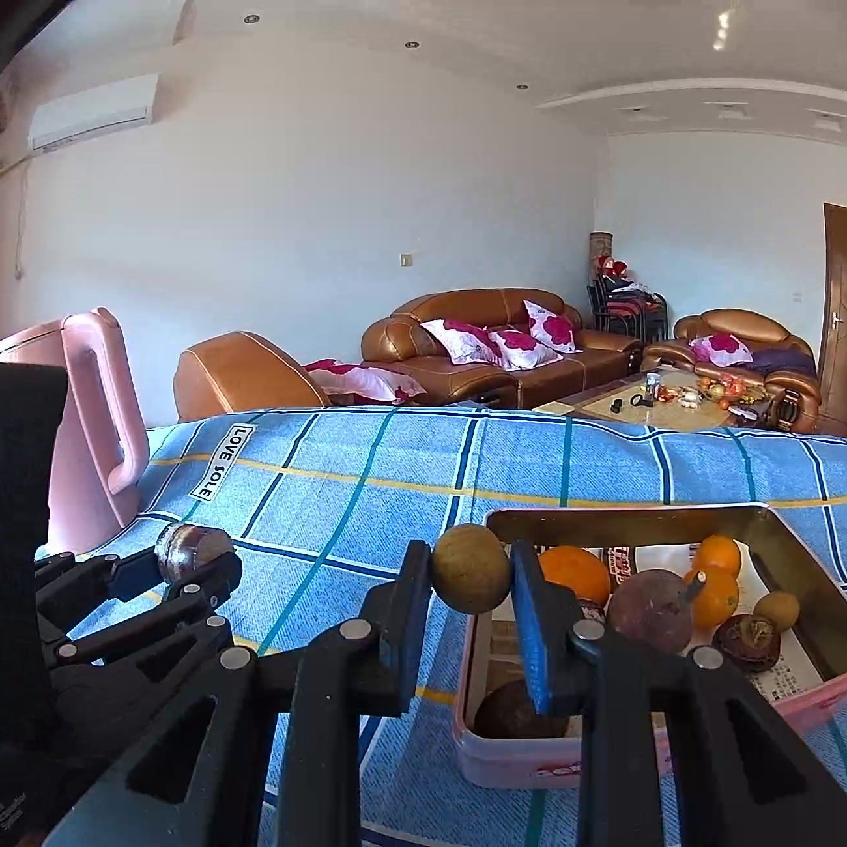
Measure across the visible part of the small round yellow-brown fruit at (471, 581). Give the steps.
Real span: about 2.7 cm
Opposite edges: (471, 524), (471, 614)
Span in pixels = 614 - 524 = 90 px
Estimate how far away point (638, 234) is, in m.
3.571
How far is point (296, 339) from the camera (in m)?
2.171
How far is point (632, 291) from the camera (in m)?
3.383
